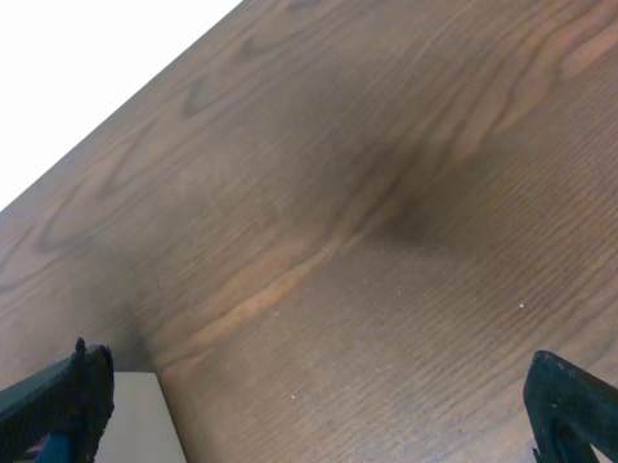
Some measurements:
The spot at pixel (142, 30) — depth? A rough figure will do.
473 mm.
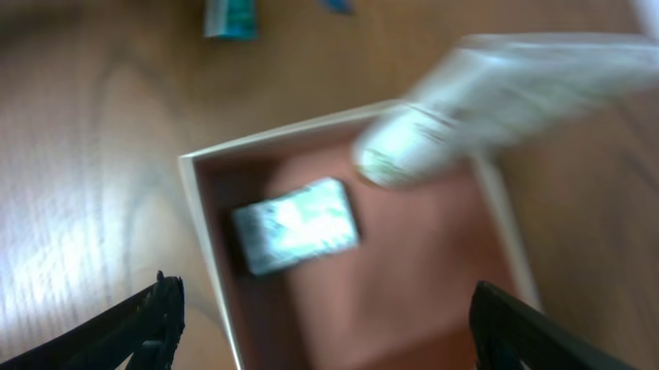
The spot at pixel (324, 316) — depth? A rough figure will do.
283 mm.
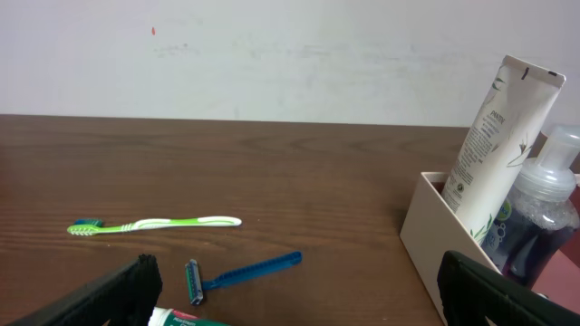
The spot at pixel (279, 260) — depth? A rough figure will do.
307 mm.
